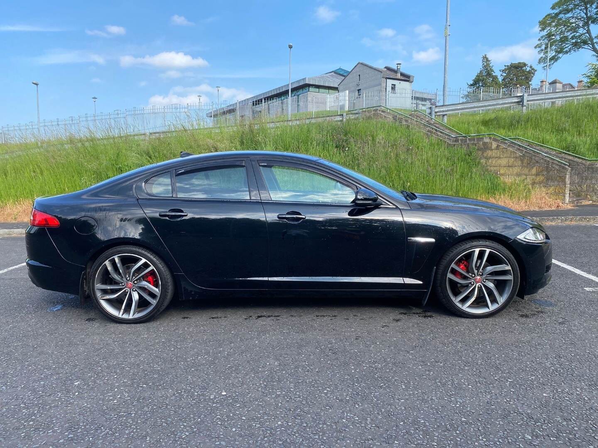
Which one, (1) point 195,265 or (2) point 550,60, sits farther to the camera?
(2) point 550,60

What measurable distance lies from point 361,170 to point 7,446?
10390mm

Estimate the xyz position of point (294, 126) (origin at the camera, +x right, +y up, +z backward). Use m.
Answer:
(-0.15, 3.01, -13.15)

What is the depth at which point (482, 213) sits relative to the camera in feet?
12.4

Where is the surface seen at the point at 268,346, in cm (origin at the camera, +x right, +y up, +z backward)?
(-23, -94, -329)

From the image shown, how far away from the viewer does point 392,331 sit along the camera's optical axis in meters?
3.54

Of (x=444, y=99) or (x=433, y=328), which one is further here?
(x=444, y=99)

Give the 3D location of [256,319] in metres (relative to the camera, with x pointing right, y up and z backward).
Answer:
(-0.38, -0.86, -3.85)

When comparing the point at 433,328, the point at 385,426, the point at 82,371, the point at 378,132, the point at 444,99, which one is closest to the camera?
the point at 385,426

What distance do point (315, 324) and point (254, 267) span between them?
726 mm

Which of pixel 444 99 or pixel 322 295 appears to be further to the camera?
pixel 444 99

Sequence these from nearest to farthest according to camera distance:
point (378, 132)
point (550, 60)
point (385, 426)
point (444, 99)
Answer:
point (385, 426), point (378, 132), point (444, 99), point (550, 60)

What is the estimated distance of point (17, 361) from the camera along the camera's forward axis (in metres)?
3.13

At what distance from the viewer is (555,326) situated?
359cm

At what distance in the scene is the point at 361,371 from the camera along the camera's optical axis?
2.88 metres

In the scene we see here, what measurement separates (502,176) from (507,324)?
8.71 metres

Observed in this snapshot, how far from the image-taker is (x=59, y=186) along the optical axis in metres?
11.9

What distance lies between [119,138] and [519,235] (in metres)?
12.3

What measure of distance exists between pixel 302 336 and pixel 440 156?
30.9ft

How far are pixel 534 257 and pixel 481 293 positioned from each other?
55 centimetres

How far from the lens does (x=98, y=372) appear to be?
2930 millimetres

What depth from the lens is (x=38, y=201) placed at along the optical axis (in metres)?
3.97

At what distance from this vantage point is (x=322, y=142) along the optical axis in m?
12.6
